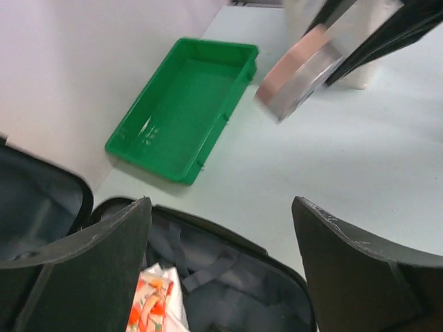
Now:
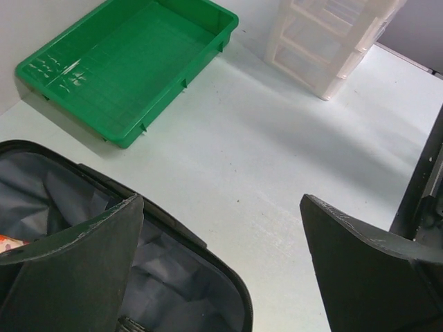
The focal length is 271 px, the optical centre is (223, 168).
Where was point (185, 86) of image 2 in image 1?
[228, 119]
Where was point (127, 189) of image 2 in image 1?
[192, 216]
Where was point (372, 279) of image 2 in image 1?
on the gripper
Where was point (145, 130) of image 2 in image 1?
[202, 166]
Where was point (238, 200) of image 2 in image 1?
hidden
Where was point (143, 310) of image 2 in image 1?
[229, 317]
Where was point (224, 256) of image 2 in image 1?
[293, 261]
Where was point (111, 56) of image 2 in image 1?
[167, 114]
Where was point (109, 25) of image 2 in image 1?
[160, 91]
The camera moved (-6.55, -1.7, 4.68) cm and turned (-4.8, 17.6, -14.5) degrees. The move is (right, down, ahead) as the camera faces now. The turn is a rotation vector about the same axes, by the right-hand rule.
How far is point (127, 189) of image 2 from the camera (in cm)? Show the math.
In image 1: (192, 216)
Lens distortion: small
Without the rotation = (192, 216) rotated by (4.8, -17.6, 14.5) degrees = (94, 175)
Parallax in x = 94 − 127 = -33 px
Pixels from centre = 94 − 223 = -129 px
Depth = (focal length × move right − pixels from centre × move ahead) / parallax = (271 × (-6.55) − (-129) × 4.68) / (-33) = (-1775.05 − (-603.72)) / (-33) = -1171.33 / (-33) = 35.5 cm
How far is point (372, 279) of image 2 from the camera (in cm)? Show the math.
In image 1: it moves with the camera, so can't triangulate
Estimated depth ≈ 7.9 cm
